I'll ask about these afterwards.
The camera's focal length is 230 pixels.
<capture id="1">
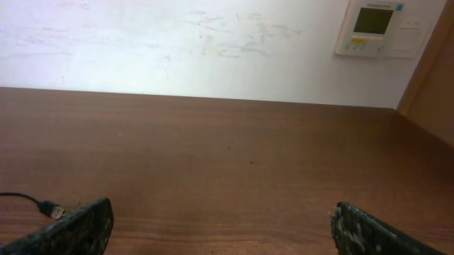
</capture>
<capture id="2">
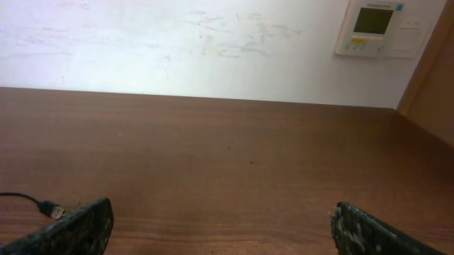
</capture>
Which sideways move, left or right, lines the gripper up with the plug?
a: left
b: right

a

